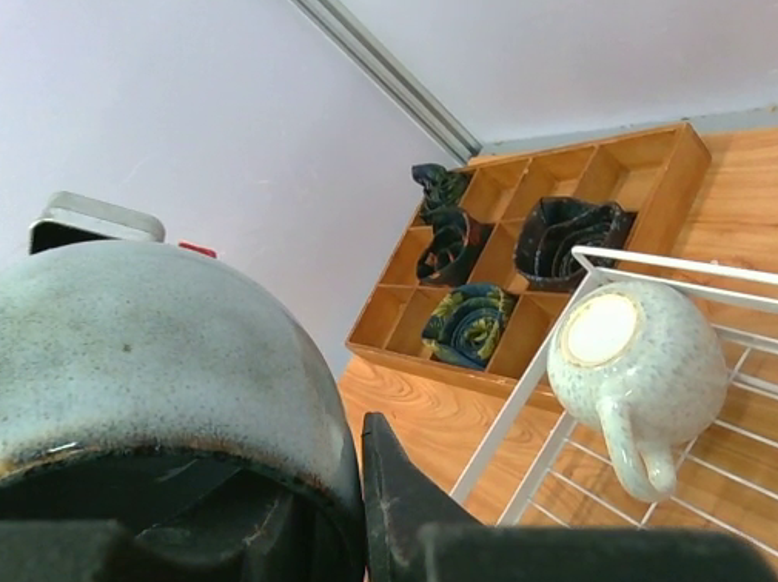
- how wide the mug @ x=637, y=368 is?
- Approximately 8.7 cm
